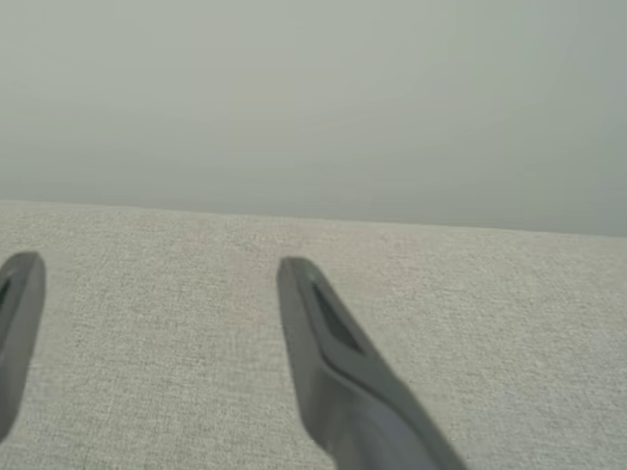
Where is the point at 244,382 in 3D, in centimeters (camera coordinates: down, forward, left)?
(7.6, 30.7, 3.5)

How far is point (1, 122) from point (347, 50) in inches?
15.94

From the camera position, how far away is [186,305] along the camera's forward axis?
35.2 cm

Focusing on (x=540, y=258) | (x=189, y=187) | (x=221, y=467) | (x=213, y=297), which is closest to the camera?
(x=221, y=467)

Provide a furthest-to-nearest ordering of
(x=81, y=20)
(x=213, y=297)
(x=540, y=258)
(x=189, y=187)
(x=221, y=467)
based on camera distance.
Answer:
1. (x=189, y=187)
2. (x=81, y=20)
3. (x=540, y=258)
4. (x=213, y=297)
5. (x=221, y=467)

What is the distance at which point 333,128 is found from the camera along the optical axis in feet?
2.146

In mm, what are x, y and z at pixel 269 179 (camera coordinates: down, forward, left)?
(-63, 687, 49)

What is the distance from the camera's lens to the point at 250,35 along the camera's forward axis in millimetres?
597

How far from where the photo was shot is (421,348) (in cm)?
35.2

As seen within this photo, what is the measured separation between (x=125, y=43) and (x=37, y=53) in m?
0.104

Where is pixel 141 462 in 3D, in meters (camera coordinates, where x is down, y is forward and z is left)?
(0.103, 0.256, 0.075)

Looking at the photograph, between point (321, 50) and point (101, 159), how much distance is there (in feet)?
0.917

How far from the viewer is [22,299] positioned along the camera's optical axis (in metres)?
0.086

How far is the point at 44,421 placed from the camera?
26.2 cm

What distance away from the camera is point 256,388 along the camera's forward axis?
1.003 ft

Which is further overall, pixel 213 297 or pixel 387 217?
pixel 387 217

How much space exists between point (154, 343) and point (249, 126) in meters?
0.377

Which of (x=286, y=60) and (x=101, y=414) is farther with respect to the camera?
(x=286, y=60)

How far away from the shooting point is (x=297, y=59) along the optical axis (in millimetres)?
612

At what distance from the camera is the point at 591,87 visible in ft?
2.101

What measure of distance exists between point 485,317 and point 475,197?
0.333 meters

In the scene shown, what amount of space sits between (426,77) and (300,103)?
0.401ft

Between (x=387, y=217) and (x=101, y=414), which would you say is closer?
(x=101, y=414)
